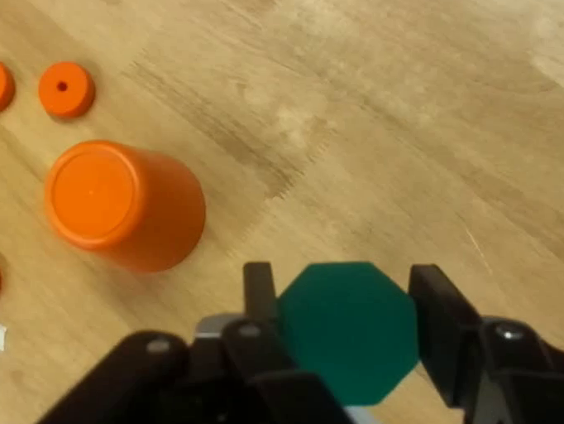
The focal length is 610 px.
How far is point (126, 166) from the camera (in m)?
0.30
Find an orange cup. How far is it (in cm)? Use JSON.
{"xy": [123, 194], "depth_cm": 30.1}
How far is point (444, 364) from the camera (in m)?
0.14
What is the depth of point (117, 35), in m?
0.40
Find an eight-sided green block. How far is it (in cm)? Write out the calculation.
Pixel: (347, 311)
Edge pixels: (296, 278), (404, 376)
Apparent span = √((404 − 296)² + (376 − 278)²) = 146 px
True span ≈ 3.8 cm
Depth = focal length × true span / apparent span = 610 × 3.8 / 146 = 15.9 cm
